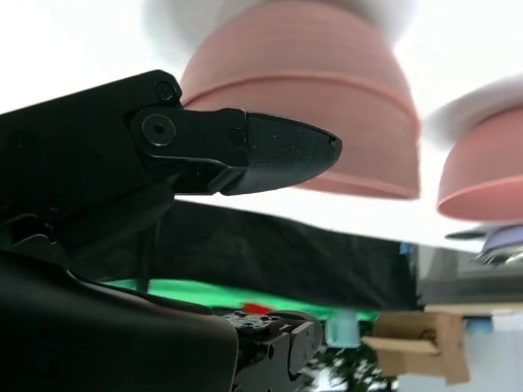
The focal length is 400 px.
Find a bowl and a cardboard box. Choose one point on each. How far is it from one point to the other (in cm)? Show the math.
Bowl: pixel (505, 175), depth ~ 22.9 cm
Cardboard box: pixel (414, 342), depth ~ 174.4 cm
Difference in the image plane ~ 80.9 cm
Depth difference = 174.4 - 22.9 = 151.5 cm
Total distance = sqrt(difference in the image plane**2 + depth difference**2) = sqrt(80.9**2 + 151.5**2) = 171.7 cm
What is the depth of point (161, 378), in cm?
7.0
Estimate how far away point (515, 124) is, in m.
0.24
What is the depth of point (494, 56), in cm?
22.1
